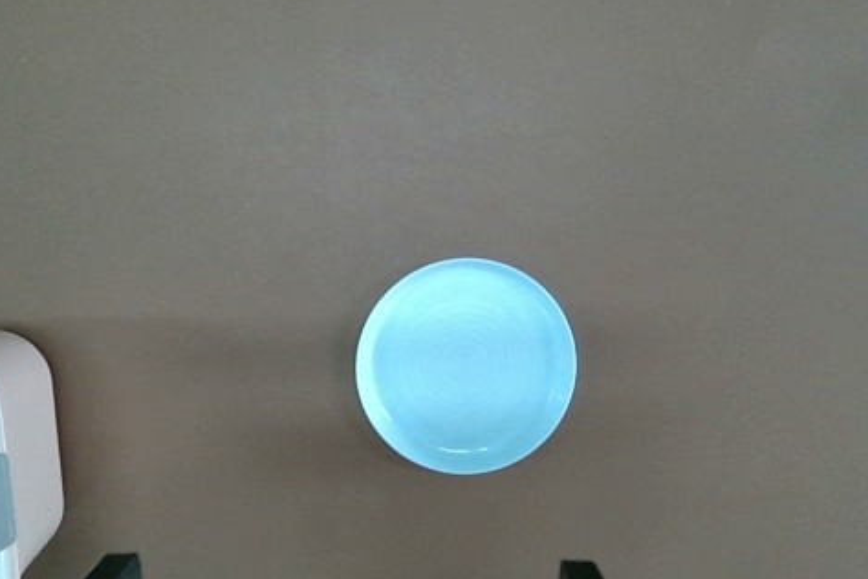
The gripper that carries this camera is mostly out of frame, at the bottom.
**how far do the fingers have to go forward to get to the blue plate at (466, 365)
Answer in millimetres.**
approximately 440 millimetres

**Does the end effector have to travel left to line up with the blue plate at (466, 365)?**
nope

